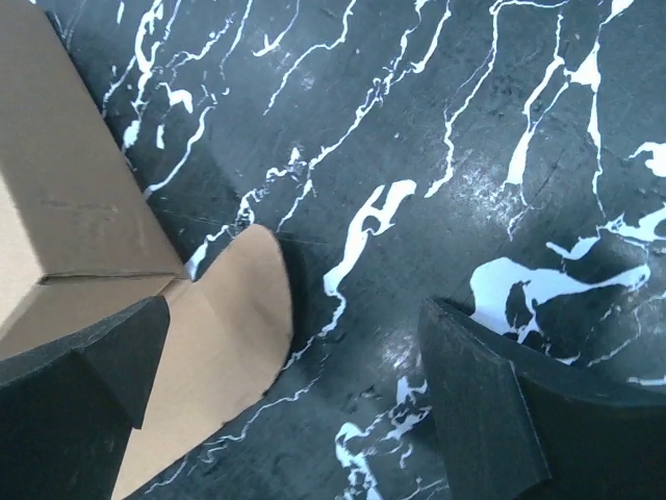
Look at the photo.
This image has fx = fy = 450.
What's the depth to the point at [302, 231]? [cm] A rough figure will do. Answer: 18
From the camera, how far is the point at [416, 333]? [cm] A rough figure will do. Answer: 16
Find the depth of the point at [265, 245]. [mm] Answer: 173
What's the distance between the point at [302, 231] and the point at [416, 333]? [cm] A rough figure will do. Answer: 6
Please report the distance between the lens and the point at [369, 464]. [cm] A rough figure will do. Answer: 17
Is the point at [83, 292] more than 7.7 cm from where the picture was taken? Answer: Yes
